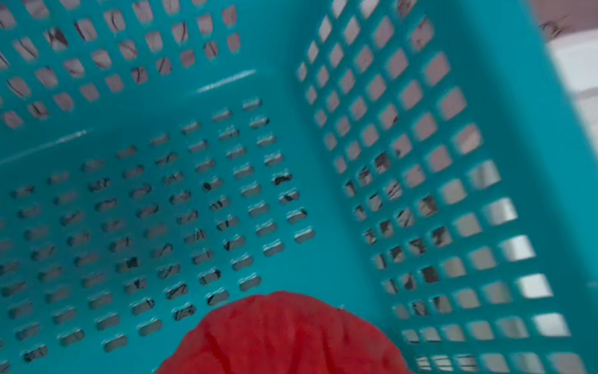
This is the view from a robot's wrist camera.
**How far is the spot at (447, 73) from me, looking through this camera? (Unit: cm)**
11.8

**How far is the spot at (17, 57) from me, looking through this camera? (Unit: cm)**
15.5

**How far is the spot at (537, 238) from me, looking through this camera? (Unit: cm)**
10.4

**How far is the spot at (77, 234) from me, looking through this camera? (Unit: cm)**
18.4

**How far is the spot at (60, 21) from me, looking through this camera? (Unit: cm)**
15.0

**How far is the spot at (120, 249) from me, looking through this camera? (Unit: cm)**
18.4

